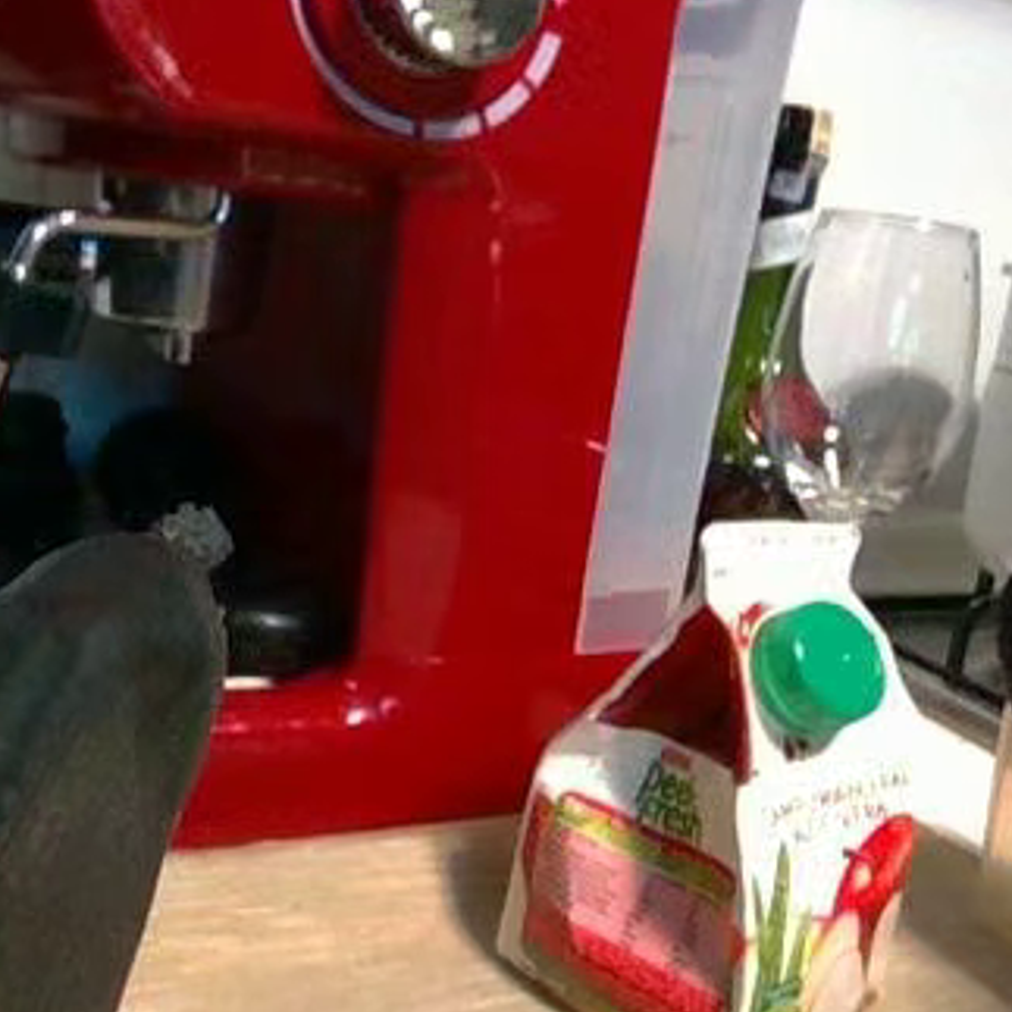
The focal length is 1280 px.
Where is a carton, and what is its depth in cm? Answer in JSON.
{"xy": [715, 853], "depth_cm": 26.6}
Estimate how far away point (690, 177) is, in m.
0.36
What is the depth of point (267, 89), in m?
0.29
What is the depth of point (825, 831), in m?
0.27
